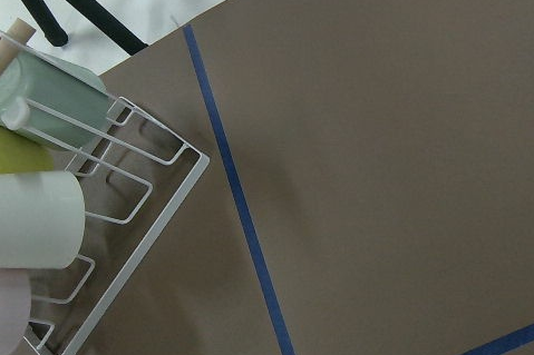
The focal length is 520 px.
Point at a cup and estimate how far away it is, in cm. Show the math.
Position in the image: (32, 211)
Endpoints: (33, 173), (33, 267)
Span in pixels = 267 - 173 = 94 px
Actual span ≈ 6.8 cm
Depth = focal length * actual span / span in pixels = 520 * 6.8 / 94 = 37.6 cm
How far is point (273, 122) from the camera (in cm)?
46.3
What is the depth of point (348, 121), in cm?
43.8
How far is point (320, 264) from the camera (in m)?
0.41
